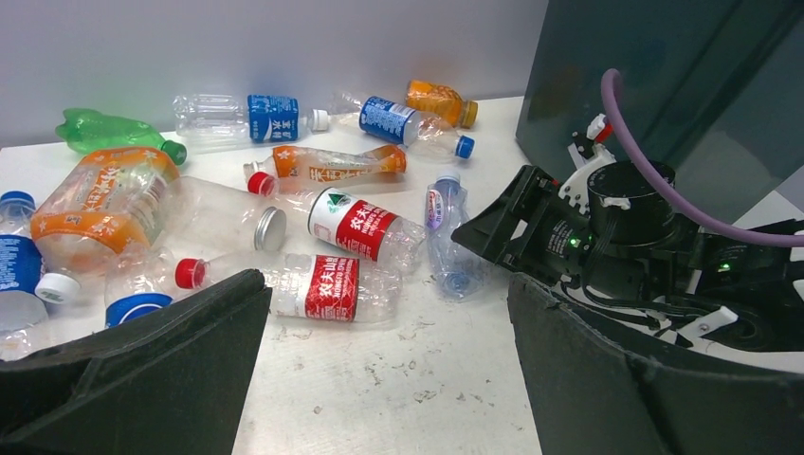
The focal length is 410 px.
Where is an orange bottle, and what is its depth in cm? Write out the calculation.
Location: (430, 97)
Edges: (407, 87), (475, 117)
Span in pixels = sqrt((475 - 407)^2 + (117 - 87)^2) = 74 px
Physical span ≈ 11.7 cm
Depth = focal length * physical span / span in pixels = 410 * 11.7 / 74 = 64.8 cm
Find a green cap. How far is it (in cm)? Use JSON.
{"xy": [172, 147], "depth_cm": 53.8}
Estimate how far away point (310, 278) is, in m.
0.41
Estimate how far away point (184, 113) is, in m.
0.56
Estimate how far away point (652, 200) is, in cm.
26.8
